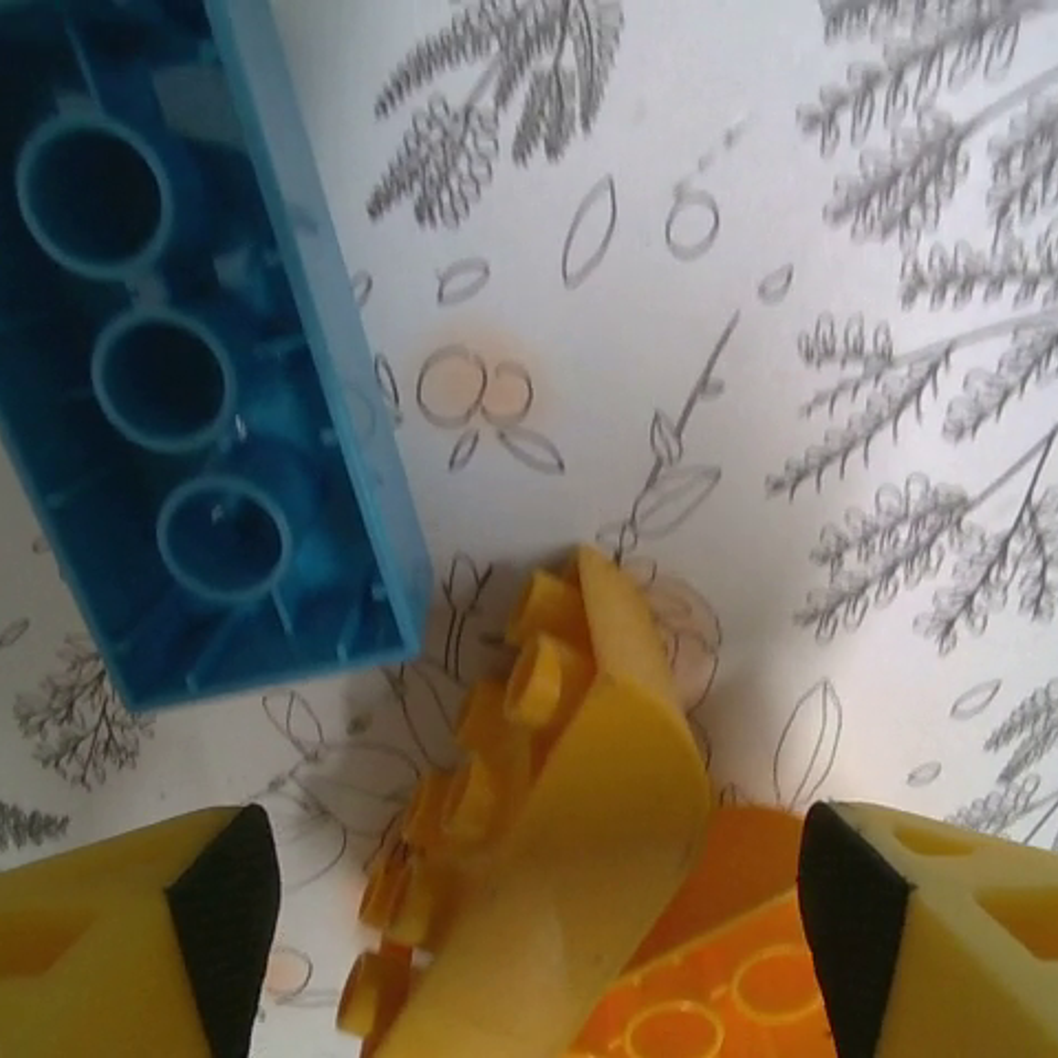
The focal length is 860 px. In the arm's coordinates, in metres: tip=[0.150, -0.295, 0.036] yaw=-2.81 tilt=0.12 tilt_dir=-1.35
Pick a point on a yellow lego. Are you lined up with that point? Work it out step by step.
Yellow lego: pixel (525, 876)
Going straight down, the gripper lands at: (537, 844)
Error right in the picture ≈ -0.001 m
Error up in the picture ≈ 0.003 m
Picture right, in the arm's axes = (cos(yaw), sin(yaw)) = (cos(-2.81), sin(-2.81)) = (-0.946, -0.326)
Picture up, in the arm's axes = (-sin(yaw), cos(yaw)) = (0.326, -0.946)
Move = error right × picture right + error up × picture up = -0.001 × (-0.946, -0.326) + 0.003 × (0.326, -0.946) = (0.002, -0.003) m
New position = tip + move = (0.150, -0.295) + (0.002, -0.003) = (0.152, -0.298) m
Length of the move = √(0.002² + (-0.003)²) = 0.004 m
Lined up (within 0.02 m)? 0.004 < 0.02, so yes
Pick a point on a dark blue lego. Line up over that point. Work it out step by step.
Dark blue lego: pixel (100, 170)
Going straight down, the gripper lands at: (537, 844)
Error right in the picture ≈ -0.037 m
Error up in the picture ≈ 0.070 m
Picture right, in the arm's axes = (cos(yaw), sin(yaw)) = (cos(-2.81), sin(-2.81)) = (-0.946, -0.326)
Picture up, in the arm's axes = (-sin(yaw), cos(yaw)) = (0.326, -0.946)
Move = error right × picture right + error up × picture up = -0.037 × (-0.946, -0.326) + 0.070 × (0.326, -0.946) = (0.058, -0.054) m
New position = tip + move = (0.150, -0.295) + (0.058, -0.054) = (0.208, -0.349) m
Length of the move = √(0.058² + (-0.054)²) = 0.079 m
Lined up to begin with (within 0.02 m)? 0.079 ≥ 0.02, so no
